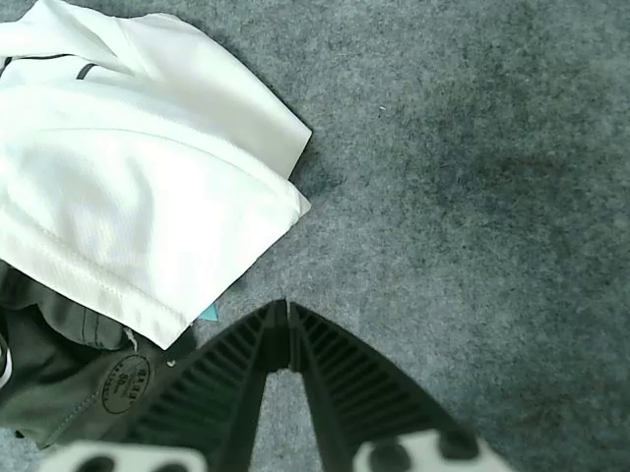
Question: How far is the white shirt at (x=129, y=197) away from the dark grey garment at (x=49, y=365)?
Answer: Approximately 0.101 meters

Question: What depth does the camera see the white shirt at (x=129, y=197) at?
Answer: Approximately 0.195 meters

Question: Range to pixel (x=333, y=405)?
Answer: Approximately 0.089 meters

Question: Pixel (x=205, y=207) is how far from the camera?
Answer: Approximately 0.202 meters

